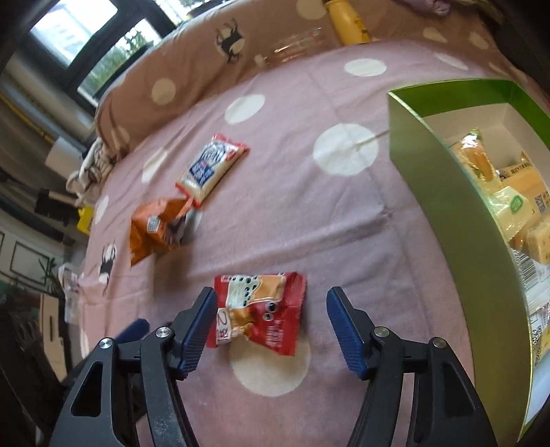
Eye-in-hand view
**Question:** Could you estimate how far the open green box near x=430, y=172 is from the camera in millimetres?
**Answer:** about 104 mm

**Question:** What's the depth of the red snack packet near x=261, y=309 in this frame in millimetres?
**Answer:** about 141 mm

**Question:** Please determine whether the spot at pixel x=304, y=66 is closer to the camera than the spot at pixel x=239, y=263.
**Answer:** no

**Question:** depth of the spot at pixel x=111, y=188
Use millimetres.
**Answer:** about 394 mm

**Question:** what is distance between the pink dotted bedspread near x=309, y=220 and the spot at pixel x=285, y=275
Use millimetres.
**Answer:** about 50 mm

